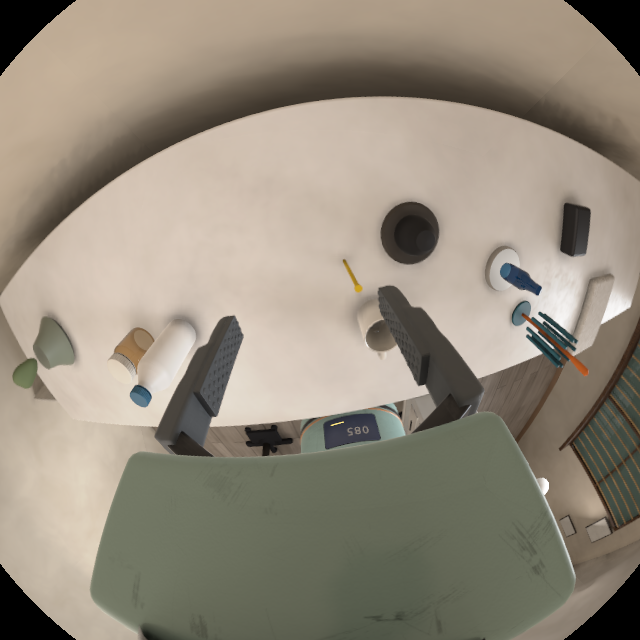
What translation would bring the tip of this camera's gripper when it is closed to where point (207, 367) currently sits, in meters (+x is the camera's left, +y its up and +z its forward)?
(0.040, -0.024, -0.042)

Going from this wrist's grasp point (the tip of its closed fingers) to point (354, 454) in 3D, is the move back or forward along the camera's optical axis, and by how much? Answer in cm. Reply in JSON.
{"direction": "back", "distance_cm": 9.7}

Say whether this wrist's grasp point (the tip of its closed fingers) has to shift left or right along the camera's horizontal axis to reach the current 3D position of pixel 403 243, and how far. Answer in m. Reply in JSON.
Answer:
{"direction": "right", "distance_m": 0.135}

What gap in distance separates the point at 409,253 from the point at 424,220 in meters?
0.059

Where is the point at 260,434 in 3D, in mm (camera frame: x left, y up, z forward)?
(537, -1034, 1979)

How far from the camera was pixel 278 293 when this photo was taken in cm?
41.4

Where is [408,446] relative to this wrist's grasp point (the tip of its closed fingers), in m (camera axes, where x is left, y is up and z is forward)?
(-0.022, -0.026, -0.099)

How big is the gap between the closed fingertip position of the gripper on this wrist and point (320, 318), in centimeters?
30.9

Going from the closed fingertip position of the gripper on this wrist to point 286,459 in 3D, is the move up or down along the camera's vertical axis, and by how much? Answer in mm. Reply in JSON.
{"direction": "down", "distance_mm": 29}

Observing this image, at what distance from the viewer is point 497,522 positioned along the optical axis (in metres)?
0.019

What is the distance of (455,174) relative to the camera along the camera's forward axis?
0.315m

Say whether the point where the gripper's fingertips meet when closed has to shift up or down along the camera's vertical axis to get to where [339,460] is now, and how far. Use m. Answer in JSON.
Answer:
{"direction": "down", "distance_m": 0.028}

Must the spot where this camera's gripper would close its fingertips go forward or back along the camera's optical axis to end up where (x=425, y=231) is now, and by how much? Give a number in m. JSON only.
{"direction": "forward", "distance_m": 0.178}

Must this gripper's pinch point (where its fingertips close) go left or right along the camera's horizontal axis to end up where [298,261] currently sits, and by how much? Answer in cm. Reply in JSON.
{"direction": "left", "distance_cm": 2.8}

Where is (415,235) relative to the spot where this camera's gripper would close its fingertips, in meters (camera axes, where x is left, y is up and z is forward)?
(-0.146, 0.119, 0.185)

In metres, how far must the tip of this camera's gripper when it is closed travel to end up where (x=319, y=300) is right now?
0.292

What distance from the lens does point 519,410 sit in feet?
7.803

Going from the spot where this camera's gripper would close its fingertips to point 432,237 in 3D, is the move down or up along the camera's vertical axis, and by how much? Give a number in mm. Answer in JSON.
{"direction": "up", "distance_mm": 117}

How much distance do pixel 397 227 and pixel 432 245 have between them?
0.204ft
